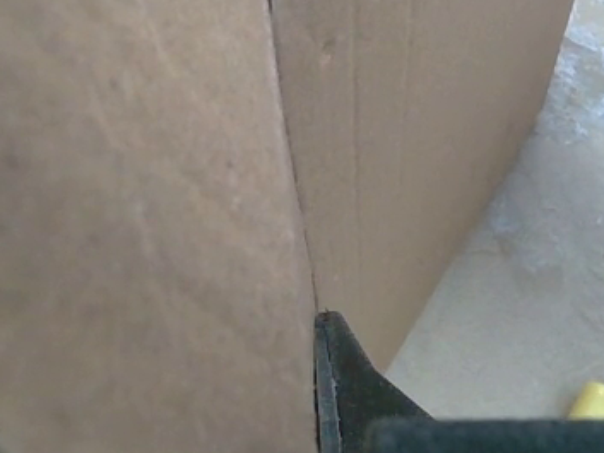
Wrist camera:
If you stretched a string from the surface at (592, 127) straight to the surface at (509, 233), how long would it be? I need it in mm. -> Approximately 70 mm.
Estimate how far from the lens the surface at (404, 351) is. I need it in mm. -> Approximately 322 mm.
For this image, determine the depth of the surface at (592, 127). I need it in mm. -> Approximately 352 mm.
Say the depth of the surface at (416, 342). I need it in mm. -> Approximately 323 mm.
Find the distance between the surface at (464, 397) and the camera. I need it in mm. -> Approximately 312 mm.
